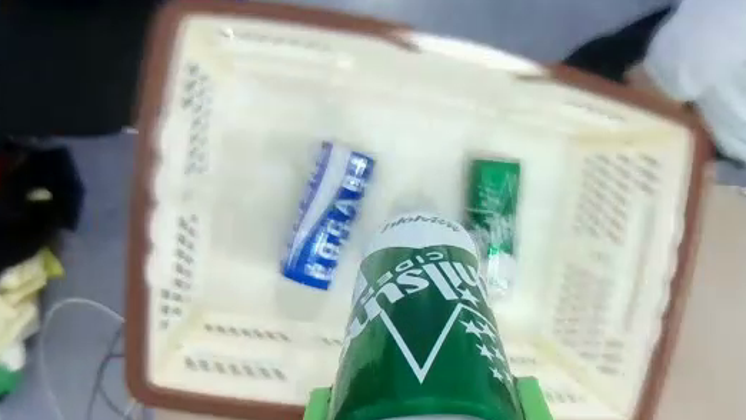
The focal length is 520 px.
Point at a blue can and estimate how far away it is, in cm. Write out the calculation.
Pixel: (326, 212)
Edges: (301, 283), (351, 150)
Size in pixels = √((351 - 301)² + (283 - 150)²) = 142 px
Actual size ≈ 12.5 cm
Distance = focal length × actual size / size in pixels = 520 × 12.5 / 142 = 45.8 cm
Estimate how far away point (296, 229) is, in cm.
45.2
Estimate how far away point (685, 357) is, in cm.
61.3
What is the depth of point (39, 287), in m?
1.188
